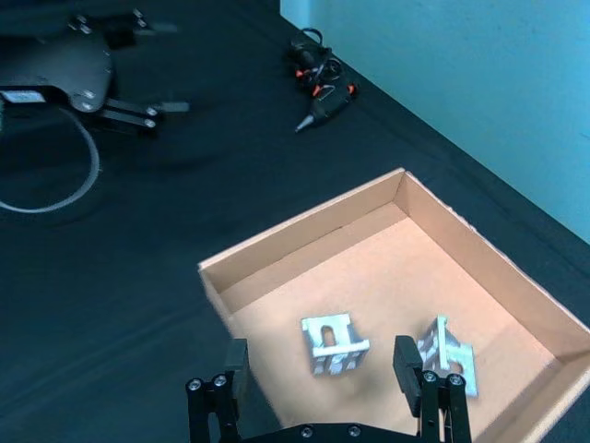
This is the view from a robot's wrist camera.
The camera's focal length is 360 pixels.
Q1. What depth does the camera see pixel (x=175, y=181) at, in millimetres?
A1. The camera is 355mm from pixel (x=175, y=181).

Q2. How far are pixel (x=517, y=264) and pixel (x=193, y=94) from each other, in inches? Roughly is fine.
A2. Best guess: 16in.

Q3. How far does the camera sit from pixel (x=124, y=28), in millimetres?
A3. Its depth is about 285mm.

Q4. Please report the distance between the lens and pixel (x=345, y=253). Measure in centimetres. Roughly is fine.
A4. Roughly 32cm from the viewpoint.

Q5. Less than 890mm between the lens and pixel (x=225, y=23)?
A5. Yep.

